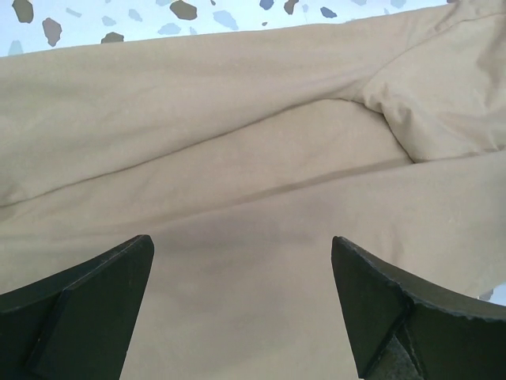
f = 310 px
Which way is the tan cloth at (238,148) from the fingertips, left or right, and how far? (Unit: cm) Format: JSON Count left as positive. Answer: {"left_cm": 0.7}
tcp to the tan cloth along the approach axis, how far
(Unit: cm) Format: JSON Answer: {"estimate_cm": 10.9}
